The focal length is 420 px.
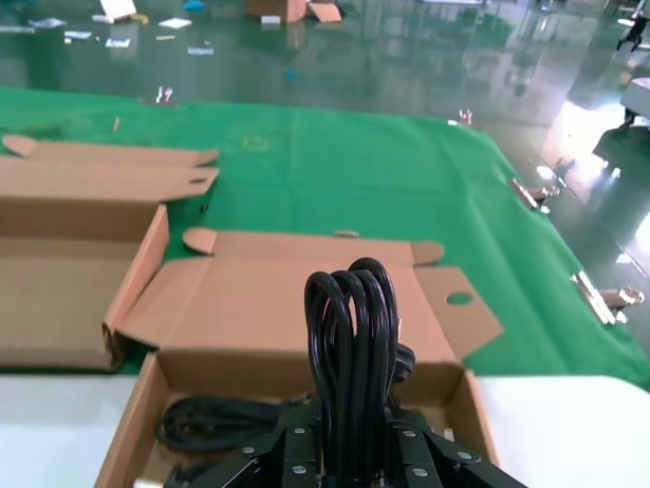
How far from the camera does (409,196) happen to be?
61.3 centimetres

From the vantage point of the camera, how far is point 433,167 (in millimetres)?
690

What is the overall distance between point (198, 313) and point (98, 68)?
10.362ft

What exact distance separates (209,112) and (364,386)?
738 millimetres

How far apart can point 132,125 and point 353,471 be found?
2.372 ft

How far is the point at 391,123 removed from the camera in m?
0.808

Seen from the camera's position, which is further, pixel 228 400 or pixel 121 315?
pixel 121 315

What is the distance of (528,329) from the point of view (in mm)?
440

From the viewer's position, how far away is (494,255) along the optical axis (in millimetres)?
529

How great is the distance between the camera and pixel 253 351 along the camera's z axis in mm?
318

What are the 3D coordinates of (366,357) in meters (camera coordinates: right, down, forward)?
(0.013, 0.036, 0.131)

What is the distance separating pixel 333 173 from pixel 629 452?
48.2cm

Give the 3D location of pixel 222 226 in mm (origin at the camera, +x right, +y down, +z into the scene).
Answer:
(-129, -22, 523)

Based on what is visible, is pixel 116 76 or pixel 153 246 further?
pixel 116 76

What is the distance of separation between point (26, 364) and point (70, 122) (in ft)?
1.651

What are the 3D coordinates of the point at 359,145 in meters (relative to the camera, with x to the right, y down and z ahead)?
(0.061, -0.173, 0.728)

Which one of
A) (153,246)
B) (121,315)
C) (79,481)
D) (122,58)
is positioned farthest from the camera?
(122,58)

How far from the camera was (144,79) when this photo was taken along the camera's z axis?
109.89 inches

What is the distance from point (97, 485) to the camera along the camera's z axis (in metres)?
0.236

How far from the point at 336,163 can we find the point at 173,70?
2794mm

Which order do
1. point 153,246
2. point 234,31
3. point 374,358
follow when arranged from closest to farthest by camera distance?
1. point 374,358
2. point 153,246
3. point 234,31

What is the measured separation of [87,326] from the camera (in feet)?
1.273
